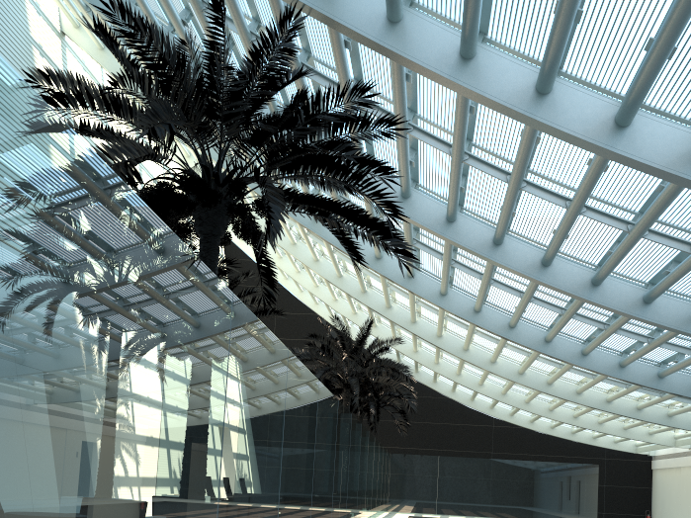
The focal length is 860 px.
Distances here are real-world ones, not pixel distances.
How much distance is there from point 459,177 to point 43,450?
11104mm

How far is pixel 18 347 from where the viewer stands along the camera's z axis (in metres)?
3.34

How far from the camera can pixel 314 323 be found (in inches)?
1628

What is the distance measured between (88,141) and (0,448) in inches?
908

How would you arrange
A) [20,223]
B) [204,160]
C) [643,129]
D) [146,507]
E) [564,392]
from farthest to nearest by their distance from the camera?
[564,392]
[204,160]
[643,129]
[146,507]
[20,223]

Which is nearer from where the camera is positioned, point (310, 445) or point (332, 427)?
point (310, 445)

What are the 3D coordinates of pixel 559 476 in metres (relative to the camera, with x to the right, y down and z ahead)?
(9.48, 9.59, 37.19)

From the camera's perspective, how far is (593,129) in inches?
394

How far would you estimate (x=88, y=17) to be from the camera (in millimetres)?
21831

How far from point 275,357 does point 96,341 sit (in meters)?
4.80

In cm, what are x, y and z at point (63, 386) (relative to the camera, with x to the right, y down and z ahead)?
(-124, 55, 374)

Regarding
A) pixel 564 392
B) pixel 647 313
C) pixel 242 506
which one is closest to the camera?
pixel 242 506

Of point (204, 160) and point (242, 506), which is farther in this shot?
point (204, 160)

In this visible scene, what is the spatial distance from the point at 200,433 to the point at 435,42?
6.14 m

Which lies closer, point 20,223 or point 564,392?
point 20,223

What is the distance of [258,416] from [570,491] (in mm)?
32097

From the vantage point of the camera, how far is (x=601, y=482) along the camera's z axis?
38206 millimetres

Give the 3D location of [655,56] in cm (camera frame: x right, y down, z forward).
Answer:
(290, -185, 849)

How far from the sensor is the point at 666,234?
12740mm

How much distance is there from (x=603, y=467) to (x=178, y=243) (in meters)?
36.6

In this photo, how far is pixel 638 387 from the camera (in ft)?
75.6

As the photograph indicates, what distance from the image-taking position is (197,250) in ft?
120

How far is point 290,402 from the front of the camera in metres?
9.85
